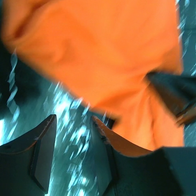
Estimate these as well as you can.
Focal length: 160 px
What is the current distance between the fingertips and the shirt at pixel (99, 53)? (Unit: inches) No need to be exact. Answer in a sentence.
Measured from the fingertips, the shirt at pixel (99, 53) is 4 inches away.

